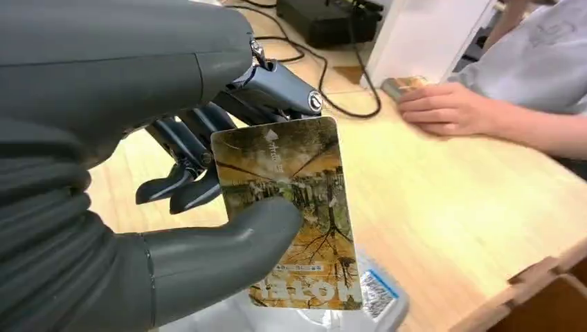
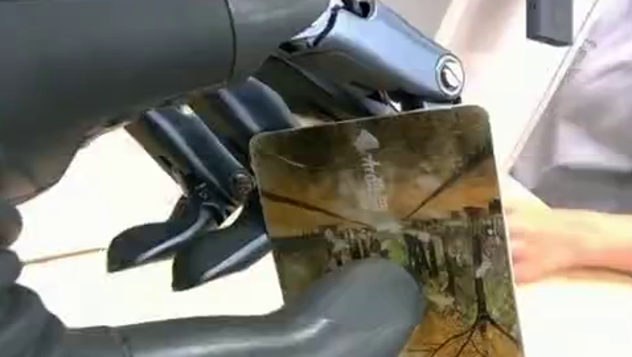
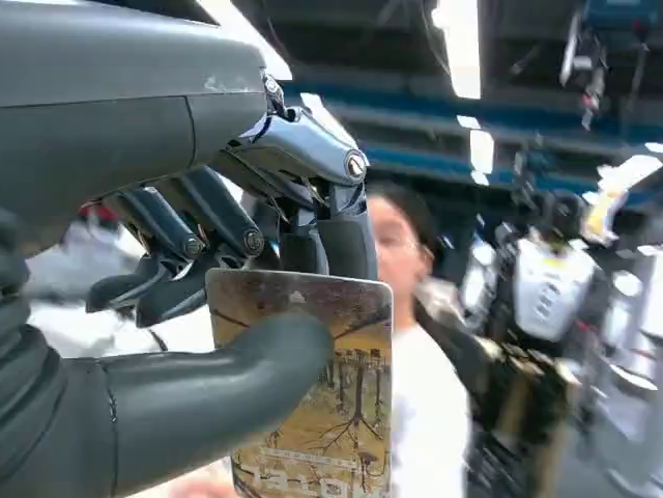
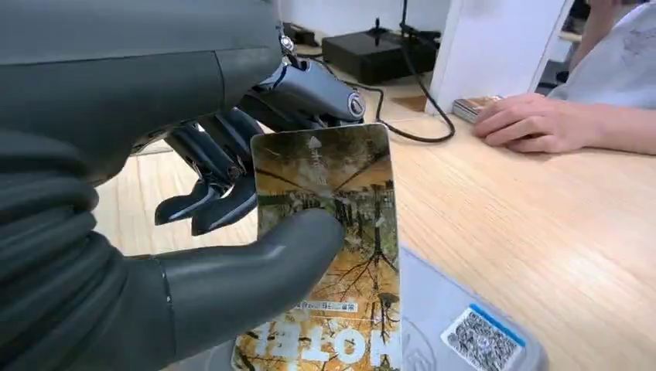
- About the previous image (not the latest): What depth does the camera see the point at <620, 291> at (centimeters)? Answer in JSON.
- {"value_cm": 162.7}
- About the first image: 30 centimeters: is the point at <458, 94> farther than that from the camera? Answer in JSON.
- {"value": true}
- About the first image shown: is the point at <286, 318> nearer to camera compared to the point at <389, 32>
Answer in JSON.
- {"value": true}
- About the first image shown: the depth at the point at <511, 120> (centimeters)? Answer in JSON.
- {"value_cm": 38.5}
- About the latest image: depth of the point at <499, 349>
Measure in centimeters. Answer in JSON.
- {"value_cm": 11.7}
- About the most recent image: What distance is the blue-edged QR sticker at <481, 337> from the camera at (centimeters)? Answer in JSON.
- {"value_cm": 12.0}
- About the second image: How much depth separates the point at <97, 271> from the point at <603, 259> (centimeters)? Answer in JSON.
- {"value_cm": 15.2}
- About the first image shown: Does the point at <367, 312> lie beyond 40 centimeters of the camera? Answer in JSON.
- {"value": false}
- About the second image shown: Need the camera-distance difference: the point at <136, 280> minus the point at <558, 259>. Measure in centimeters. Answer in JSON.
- {"value_cm": -12.8}
